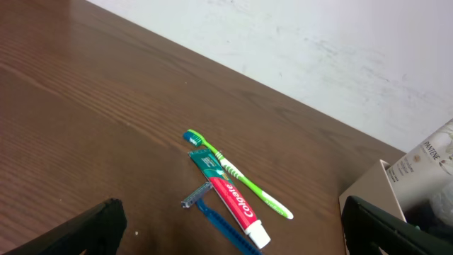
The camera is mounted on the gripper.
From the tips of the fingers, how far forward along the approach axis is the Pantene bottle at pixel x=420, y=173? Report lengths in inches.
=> ~5.3 inches
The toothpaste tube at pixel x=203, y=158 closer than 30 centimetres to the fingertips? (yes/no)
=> yes
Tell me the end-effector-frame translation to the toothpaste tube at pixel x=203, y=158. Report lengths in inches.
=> left 1.3 inches, down 3.9 inches, forward 7.3 inches
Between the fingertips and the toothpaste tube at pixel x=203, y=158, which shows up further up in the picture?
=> the toothpaste tube at pixel x=203, y=158
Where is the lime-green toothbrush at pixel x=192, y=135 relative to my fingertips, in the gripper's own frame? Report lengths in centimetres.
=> left 5.1 centimetres, down 8.6 centimetres, forward 22.7 centimetres
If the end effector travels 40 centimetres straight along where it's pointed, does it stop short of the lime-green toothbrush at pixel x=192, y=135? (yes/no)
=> no
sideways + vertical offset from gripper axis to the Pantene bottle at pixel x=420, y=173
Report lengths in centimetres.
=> right 21.4 centimetres, down 8.3 centimetres
